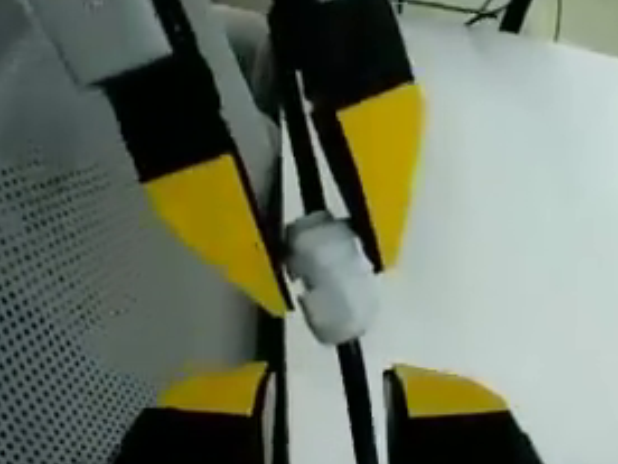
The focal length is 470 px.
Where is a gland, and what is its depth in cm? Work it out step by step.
Location: (330, 274)
Edges: (310, 213), (355, 340)
Span in pixels = sqrt((355 - 310)**2 + (340 - 213)**2) = 135 px
Actual span ~ 3.1 cm
Depth = focal length * actual span / span in pixels = 470 * 3.1 / 135 = 10.8 cm
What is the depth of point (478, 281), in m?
0.33
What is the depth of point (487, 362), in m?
0.29
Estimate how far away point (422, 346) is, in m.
0.29
